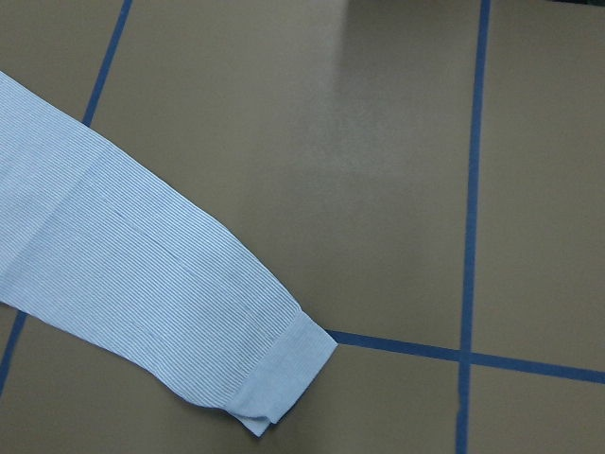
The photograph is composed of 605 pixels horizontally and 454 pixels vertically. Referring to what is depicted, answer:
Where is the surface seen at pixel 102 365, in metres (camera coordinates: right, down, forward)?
(-0.178, 0.124, 0.387)

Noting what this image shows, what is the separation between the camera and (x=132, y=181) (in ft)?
1.43

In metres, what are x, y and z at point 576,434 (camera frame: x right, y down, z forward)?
(0.228, 0.175, 0.363)

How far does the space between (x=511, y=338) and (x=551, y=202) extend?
0.14 meters

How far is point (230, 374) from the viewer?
0.38 metres

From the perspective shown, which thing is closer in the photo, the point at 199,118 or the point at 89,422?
the point at 89,422

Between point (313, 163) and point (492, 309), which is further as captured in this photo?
point (313, 163)

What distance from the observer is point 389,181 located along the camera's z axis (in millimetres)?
432

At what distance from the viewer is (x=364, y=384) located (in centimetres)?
37.8

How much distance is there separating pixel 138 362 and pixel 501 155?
0.40 m

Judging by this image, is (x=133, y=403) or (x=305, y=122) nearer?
(x=133, y=403)

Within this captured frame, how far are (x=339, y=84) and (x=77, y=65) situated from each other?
0.939ft

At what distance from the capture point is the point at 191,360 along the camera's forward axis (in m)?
0.38

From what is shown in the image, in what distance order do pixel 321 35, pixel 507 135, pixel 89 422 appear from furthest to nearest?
pixel 321 35 → pixel 507 135 → pixel 89 422

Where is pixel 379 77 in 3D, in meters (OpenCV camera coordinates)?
(0.081, -0.158, 0.466)

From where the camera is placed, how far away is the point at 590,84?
0.46 meters

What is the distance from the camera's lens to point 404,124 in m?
0.45

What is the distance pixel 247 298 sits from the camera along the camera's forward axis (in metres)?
0.40

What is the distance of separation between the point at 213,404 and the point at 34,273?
21.1 centimetres

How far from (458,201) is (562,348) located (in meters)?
0.16

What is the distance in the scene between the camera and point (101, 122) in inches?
17.94

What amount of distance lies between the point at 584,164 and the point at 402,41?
226 mm

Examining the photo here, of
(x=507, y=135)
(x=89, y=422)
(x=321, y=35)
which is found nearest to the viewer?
(x=89, y=422)
